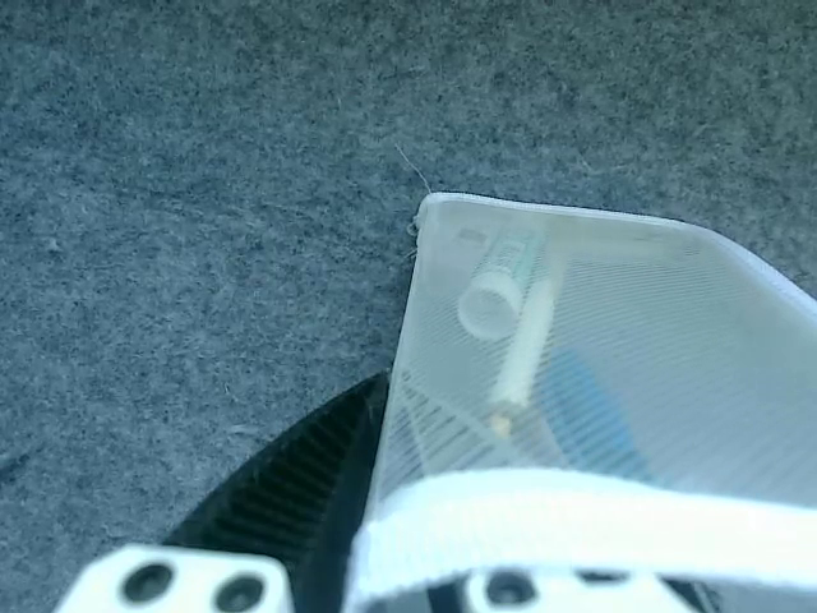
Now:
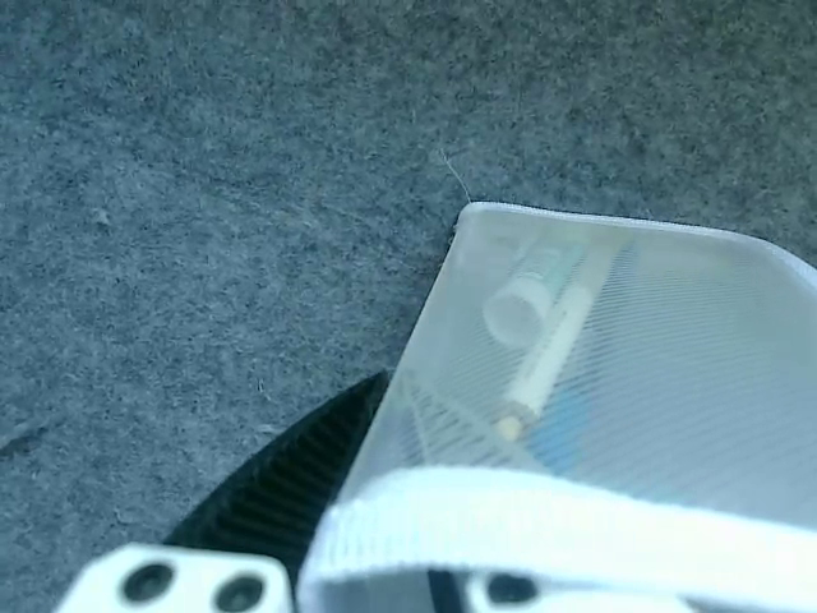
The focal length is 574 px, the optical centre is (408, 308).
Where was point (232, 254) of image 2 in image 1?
[182, 264]
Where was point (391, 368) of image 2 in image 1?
[351, 355]
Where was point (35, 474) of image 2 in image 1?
[23, 501]
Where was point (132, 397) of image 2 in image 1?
[105, 415]
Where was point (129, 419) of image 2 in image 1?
[105, 437]
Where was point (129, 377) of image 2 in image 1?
[100, 396]
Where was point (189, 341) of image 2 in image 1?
[152, 354]
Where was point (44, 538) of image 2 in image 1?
[40, 561]
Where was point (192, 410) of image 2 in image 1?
[164, 420]
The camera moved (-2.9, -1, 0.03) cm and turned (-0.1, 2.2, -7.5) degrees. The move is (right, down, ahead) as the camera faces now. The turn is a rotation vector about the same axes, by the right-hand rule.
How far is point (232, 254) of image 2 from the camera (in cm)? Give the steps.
In image 1: (182, 264)
Lens distortion: small
Corrected for the turn = (182, 264) rotated by (0.1, -2.2, 7.5) degrees = (164, 231)
Shift in x = 164 − 232 = -68 px
Pixels from centre = 164 − 408 = -244 px
Depth = (focal length × move right − pixels from centre × move ahead) ÷ shift = (574 × (-2.9) − (-244) × 0.03) ÷ (-68) = (-1664.6 − (-7.32)) ÷ (-68) = -1657.28 ÷ (-68) = 24.4 cm
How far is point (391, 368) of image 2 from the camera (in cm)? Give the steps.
In image 1: (351, 355)
Lens distortion: small
Corrected for the turn = (351, 355) rotated by (0.1, -2.2, 7.5) degrees = (323, 345)
Shift in x = 323 − 391 = -68 px
Pixels from centre = 323 − 408 = -85 px
Depth = (focal length × move right − pixels from centre × move ahead) ÷ shift = (574 × (-2.9) − (-85) × 0.03) ÷ (-68) = (-1664.6 − (-2.55)) ÷ (-68) = -1662.05 ÷ (-68) = 24.4 cm
